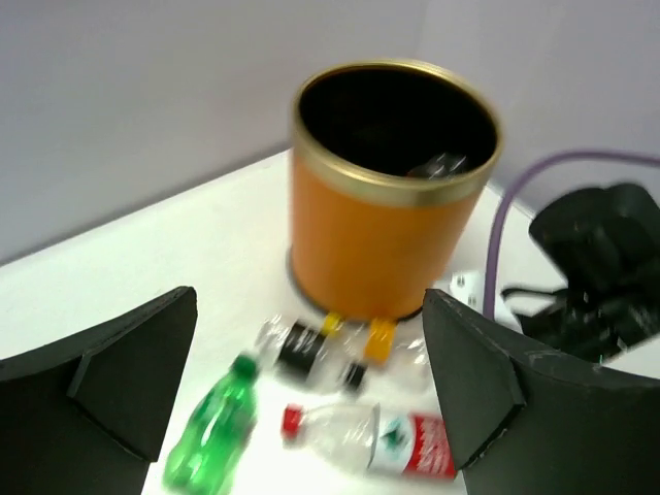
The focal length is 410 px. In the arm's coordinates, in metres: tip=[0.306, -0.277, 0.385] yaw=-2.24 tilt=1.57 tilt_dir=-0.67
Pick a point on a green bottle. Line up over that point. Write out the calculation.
Green bottle: pixel (200, 466)
Going straight down, the gripper lands at: (289, 482)
Gap right in the image ≈ -0.089 m
Gap up in the image ≈ 0.003 m
Image right, in the arm's axes = (cos(yaw), sin(yaw)) = (cos(-2.24), sin(-2.24)) = (-0.620, -0.784)
Image up, in the arm's axes = (-sin(yaw), cos(yaw)) = (0.784, -0.620)
Move = gap right × image right + gap up × image up = -0.089 × (-0.620, -0.784) + 0.003 × (0.784, -0.620) = (0.058, 0.068) m
Target = tip + move = (0.306, -0.277) + (0.058, 0.068) = (0.364, -0.209) m
Distance to move = √(0.058² + 0.068²) = 0.089 m
Lined up to begin with (within 0.02 m)? 0.089 ≥ 0.02, so no
